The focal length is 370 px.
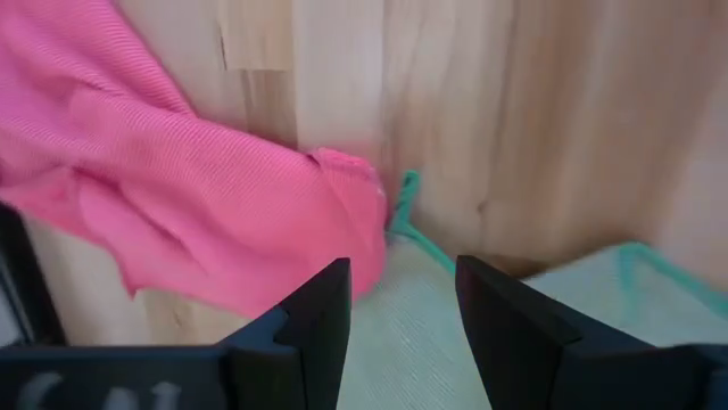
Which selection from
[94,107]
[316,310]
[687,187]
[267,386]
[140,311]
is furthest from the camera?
[140,311]

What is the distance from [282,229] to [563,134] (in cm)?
14.4

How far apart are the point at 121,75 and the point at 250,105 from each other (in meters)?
0.071

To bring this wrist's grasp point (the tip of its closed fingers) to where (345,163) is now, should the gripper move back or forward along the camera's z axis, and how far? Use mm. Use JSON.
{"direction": "forward", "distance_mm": 70}

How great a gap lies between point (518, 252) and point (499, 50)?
0.096m

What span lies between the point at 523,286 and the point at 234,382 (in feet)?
0.219

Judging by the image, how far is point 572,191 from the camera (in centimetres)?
16.8

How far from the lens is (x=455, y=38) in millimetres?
157

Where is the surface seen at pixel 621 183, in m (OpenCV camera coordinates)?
(0.113, -0.011, 0.162)

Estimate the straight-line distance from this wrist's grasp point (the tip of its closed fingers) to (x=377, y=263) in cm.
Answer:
7.6

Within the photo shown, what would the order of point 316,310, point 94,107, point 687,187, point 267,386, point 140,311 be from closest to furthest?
point 267,386, point 316,310, point 687,187, point 94,107, point 140,311

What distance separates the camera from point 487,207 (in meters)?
0.181

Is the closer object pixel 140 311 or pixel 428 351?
pixel 428 351

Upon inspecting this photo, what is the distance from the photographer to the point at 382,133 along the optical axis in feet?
0.592

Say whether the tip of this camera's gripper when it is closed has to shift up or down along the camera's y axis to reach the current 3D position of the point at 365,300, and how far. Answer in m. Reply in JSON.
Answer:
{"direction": "down", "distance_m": 0.030}

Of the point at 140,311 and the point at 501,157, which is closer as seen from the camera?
the point at 501,157

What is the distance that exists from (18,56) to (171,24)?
8.7 centimetres

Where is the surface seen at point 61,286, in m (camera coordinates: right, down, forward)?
(-0.243, 0.062, 0.290)

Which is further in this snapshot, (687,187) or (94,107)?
(94,107)

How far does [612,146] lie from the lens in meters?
0.157

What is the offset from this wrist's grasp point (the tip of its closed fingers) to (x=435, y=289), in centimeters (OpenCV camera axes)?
(2.4, 2.1, 7.4)

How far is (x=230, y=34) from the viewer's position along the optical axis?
181 mm

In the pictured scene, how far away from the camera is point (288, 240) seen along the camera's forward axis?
201 mm

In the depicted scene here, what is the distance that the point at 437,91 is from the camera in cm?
16.7

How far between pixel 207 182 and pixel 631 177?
0.671 ft

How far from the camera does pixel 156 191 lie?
0.664 ft

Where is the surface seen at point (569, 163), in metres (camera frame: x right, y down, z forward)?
(0.090, -0.020, 0.164)
